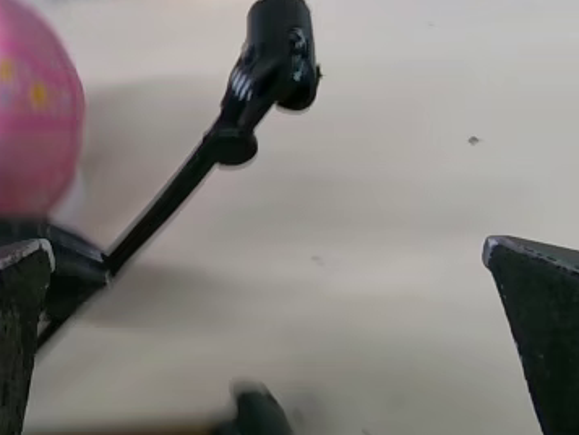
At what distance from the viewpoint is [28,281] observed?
0.291 ft

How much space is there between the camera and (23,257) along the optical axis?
8.8cm

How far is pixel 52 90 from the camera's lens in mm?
333

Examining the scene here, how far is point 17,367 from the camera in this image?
8.2 cm

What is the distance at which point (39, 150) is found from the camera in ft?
1.081

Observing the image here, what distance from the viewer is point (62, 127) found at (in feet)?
1.121
